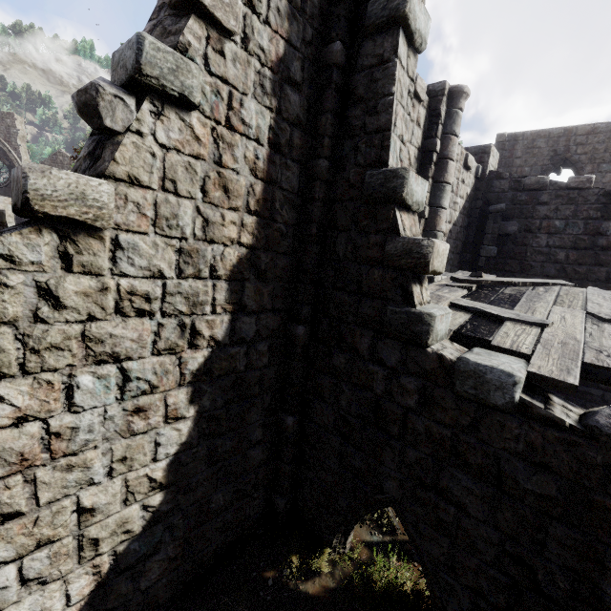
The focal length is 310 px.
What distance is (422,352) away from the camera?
4.07 m

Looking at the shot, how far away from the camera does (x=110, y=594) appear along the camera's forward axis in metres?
3.78

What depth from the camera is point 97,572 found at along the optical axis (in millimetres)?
3615

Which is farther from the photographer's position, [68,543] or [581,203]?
[581,203]

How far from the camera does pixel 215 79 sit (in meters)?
3.55

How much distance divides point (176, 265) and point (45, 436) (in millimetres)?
2112

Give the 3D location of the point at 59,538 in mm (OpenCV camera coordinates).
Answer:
(-2606, 2474, 3238)

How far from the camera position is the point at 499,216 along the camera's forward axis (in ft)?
36.4

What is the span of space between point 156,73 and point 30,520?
4574 mm

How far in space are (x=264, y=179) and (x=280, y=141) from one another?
614mm

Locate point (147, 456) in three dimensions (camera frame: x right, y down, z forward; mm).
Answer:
(-1970, 1886, 3809)

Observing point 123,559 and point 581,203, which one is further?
point 581,203

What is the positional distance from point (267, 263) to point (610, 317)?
19.0ft

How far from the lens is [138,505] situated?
385cm

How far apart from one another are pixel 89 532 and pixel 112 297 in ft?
8.85

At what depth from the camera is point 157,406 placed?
3775 mm

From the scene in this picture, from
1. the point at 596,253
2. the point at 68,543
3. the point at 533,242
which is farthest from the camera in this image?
the point at 533,242

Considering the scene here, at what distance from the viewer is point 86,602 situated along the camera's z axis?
358cm

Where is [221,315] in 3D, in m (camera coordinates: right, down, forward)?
(-1.16, 0.14, 4.23)

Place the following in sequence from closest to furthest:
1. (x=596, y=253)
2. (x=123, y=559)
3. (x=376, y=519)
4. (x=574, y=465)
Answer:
(x=574, y=465) → (x=123, y=559) → (x=376, y=519) → (x=596, y=253)

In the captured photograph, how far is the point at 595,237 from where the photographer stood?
379 inches

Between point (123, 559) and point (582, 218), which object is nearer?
point (123, 559)

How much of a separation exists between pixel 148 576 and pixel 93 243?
4.43 m
